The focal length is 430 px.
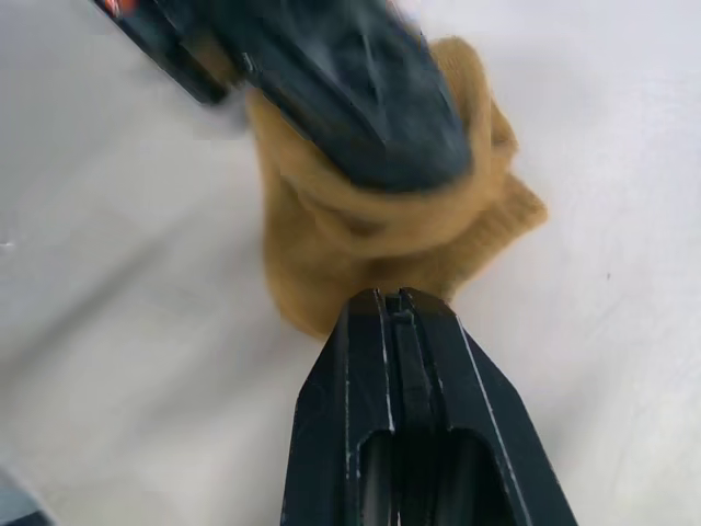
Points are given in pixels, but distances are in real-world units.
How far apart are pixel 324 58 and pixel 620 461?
12.5 centimetres

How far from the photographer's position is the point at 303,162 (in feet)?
0.323

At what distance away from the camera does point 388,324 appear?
74 millimetres

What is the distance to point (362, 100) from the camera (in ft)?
0.275

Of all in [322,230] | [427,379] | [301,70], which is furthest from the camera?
[322,230]

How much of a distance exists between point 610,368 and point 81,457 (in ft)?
0.488

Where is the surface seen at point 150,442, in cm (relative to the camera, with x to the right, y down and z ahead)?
(-5.2, 4.8, 11.5)

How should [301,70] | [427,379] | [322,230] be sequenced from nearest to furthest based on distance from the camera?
[427,379]
[301,70]
[322,230]

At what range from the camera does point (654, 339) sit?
5.03 inches

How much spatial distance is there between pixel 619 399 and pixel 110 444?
141 millimetres

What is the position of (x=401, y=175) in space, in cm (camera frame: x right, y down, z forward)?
(1.2, -1.8, 9.0)

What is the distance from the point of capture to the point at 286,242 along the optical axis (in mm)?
118

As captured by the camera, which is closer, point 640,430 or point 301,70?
point 301,70

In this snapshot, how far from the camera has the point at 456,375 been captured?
0.208 ft

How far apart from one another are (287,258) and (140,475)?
69 mm

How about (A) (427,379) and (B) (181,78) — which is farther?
(B) (181,78)

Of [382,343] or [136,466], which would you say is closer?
[382,343]

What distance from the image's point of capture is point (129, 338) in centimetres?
12.4

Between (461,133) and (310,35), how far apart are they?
0.036 metres

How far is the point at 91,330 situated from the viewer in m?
0.125

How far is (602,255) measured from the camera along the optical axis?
0.443 feet

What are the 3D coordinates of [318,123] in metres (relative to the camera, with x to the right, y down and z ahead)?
(-0.005, -0.029, 0.089)
